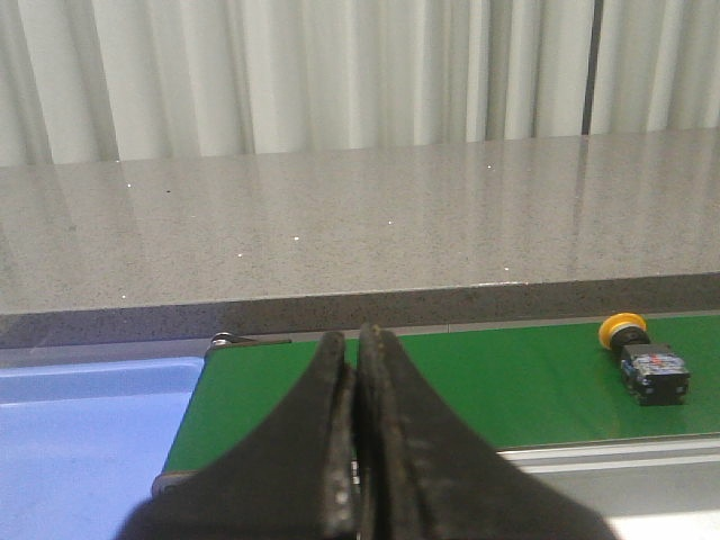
Q: Depth of the belt at [495, 381] from the viewer (centimeters)? Digits only.
A: 44
Q: What's the as-the-crow-flies distance from the blue tray at [78, 428] to the button at [645, 362] (centimeters)? Digits only.
A: 50
Q: Tell which is farther away: the blue tray at [78, 428] or the button at [645, 362].
A: blue tray
Q: How far off is the point at [73, 86] from whoever took this picture (centimeters)? Digits only.
A: 110
Q: what's the gap in depth from the point at [578, 405] to the point at [592, 20]
Answer in centimeters. Digits only.
A: 66
Q: am i right that the point at [397, 379] is further from camera than the point at [360, 43]
(Y/N)
A: N.
Q: How far is the point at [682, 487] from me, looking through this camera (centimeters)? Digits only.
A: 43
